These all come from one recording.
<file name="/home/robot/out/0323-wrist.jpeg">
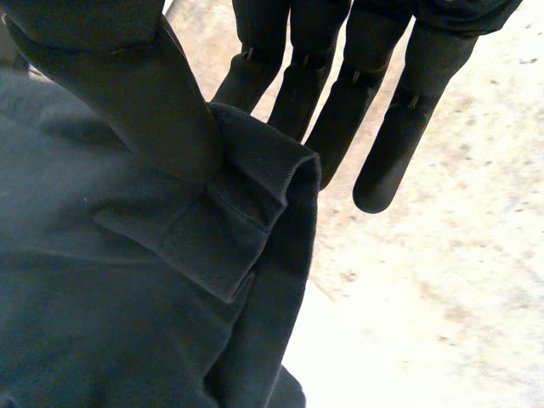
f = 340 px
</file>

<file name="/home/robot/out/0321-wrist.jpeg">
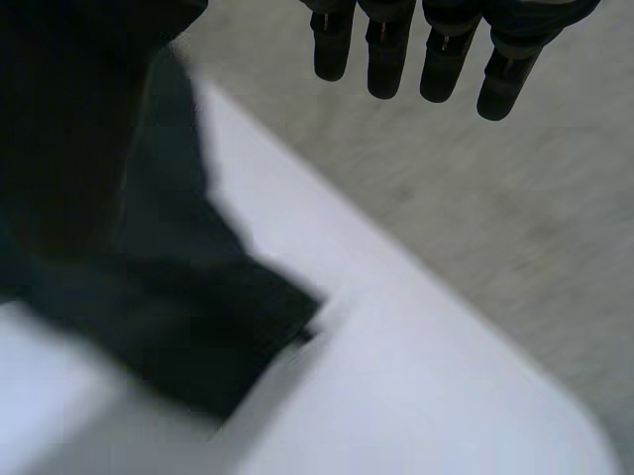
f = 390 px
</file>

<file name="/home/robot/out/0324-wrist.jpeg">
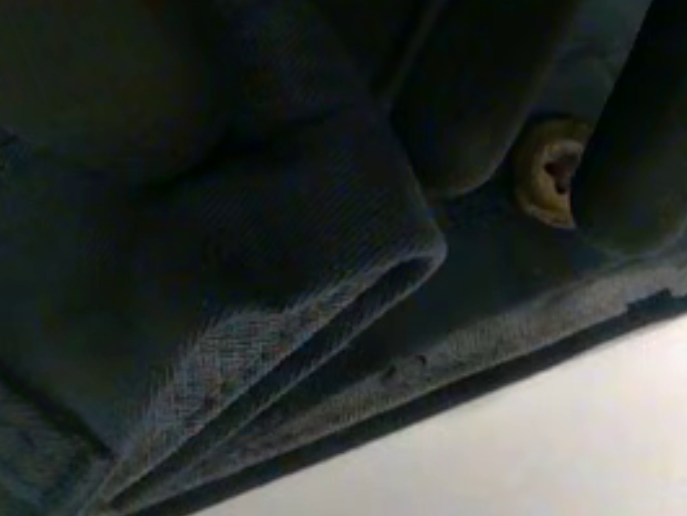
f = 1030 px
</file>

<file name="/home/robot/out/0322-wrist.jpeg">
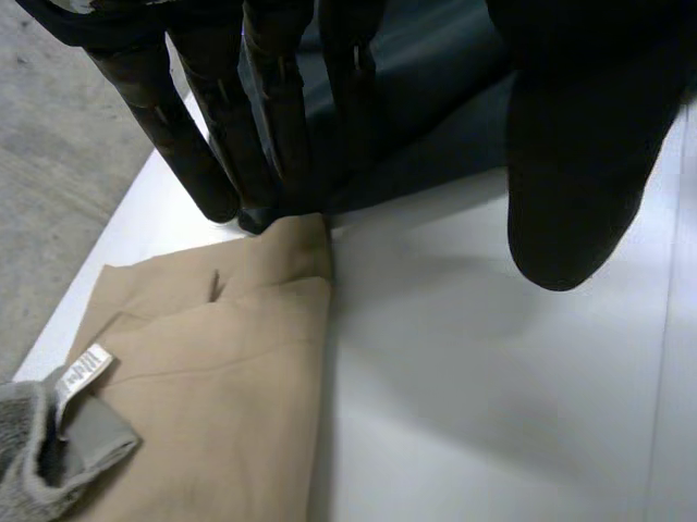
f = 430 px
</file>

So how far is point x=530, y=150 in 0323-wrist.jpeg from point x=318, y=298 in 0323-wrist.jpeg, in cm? 46.9 centimetres
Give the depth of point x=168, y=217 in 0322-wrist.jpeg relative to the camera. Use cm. 39.8 centimetres
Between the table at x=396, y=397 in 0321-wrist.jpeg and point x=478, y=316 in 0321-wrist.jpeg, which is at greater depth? Point x=478, y=316 in 0321-wrist.jpeg
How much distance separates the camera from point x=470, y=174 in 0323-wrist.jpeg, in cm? 60.9 centimetres
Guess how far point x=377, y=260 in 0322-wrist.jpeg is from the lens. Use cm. 17.5 centimetres
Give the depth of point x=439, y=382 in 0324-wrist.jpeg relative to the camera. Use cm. 16.4 centimetres
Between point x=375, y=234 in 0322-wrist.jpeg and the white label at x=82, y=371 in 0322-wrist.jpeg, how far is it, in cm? 16.5 centimetres
